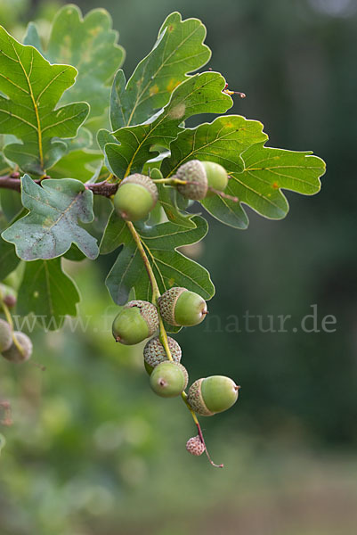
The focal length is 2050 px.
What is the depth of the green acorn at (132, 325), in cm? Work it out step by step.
Opposite edges: (112, 323), (159, 323)
Actual size ≈ 2.2 cm
Size in the image = 159 - 112 = 47 px
Depth = focal length * actual size / size in the image = 2050 * 2.2 / 47 = 96.0 cm
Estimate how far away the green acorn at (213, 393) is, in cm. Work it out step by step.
Opposite edges: (187, 395), (238, 395)
Actual size ≈ 2.3 cm
Size in the image = 238 - 187 = 51 px
Depth = focal length * actual size / size in the image = 2050 * 2.3 / 51 = 92.5 cm
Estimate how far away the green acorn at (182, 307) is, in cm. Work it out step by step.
Opposite edges: (158, 307), (207, 307)
Actual size ≈ 2.3 cm
Size in the image = 207 - 158 = 49 px
Depth = focal length * actual size / size in the image = 2050 * 2.3 / 49 = 96.2 cm
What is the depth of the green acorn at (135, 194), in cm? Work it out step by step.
Opposite edges: (135, 173), (135, 221)
Actual size ≈ 2.1 cm
Size in the image = 221 - 173 = 48 px
Depth = focal length * actual size / size in the image = 2050 * 2.1 / 48 = 89.7 cm
